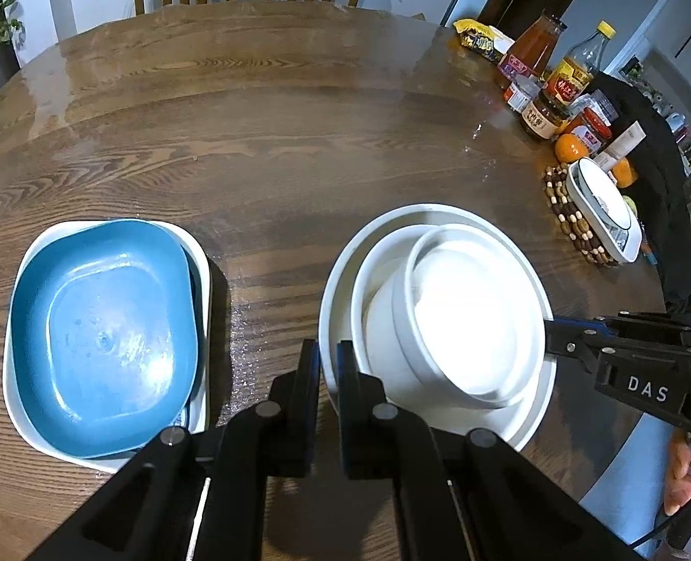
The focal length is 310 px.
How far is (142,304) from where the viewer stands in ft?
0.507

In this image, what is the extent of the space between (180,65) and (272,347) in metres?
0.336

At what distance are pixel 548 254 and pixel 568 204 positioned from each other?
0.083 meters

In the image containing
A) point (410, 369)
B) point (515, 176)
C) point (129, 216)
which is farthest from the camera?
point (515, 176)

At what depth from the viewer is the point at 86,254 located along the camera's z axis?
145 mm

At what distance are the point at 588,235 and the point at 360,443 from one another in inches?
14.56

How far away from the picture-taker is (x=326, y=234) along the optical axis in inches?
8.70

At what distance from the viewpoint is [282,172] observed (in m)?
0.232

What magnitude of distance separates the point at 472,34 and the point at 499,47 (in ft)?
0.203

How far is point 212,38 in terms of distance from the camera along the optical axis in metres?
0.295

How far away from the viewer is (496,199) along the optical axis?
0.290 metres

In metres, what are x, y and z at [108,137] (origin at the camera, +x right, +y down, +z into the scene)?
(-0.220, -0.131, 0.203)

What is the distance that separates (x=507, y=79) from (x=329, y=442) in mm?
579

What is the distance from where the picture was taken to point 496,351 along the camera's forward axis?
0.141m

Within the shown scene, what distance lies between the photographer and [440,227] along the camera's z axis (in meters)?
0.136

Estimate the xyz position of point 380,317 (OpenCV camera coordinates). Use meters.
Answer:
(0.014, 0.015, 0.121)

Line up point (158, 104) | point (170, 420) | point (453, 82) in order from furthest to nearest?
point (453, 82) > point (158, 104) > point (170, 420)

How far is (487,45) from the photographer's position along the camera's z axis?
453 millimetres

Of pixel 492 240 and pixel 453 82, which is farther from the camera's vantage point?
pixel 453 82

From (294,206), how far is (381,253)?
0.114 meters

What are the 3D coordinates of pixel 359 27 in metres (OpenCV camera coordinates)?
(0.027, -0.422, 0.392)

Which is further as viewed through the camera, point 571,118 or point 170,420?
point 571,118

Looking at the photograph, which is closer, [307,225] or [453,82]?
[307,225]
